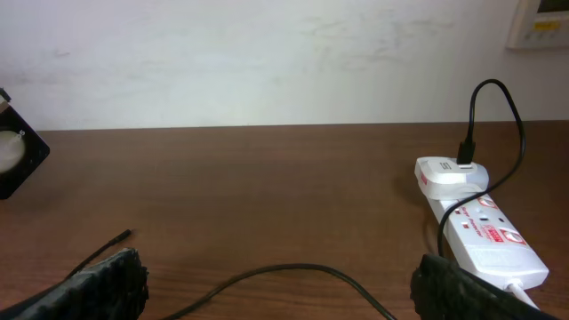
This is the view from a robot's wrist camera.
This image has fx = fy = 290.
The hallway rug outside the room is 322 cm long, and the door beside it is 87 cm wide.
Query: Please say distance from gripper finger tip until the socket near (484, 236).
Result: around 11.1 inches
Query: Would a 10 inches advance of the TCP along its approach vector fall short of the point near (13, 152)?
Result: no
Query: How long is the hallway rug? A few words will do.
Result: 322 cm long
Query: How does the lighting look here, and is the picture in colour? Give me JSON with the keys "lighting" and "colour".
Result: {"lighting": "dim", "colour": true}
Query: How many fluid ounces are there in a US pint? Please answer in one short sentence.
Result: There are 16 US fluid ounces in a US pint.
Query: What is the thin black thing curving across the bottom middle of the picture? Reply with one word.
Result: Cable
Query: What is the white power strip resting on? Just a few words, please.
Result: A brown wooden surface
